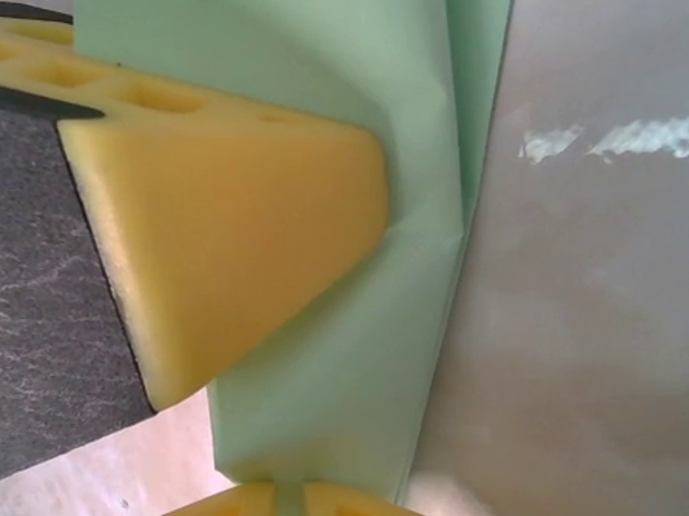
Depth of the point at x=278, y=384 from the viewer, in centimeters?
That's 8.9cm.

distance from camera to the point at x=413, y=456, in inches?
Depth: 4.0in.

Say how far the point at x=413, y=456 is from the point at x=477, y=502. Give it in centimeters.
My estimate is 1.2cm.

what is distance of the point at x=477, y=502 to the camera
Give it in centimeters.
9.5cm, roughly.

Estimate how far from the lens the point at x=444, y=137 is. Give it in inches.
The point at x=444, y=137 sits about 3.1in away.

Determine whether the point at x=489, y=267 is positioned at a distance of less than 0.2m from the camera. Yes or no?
yes

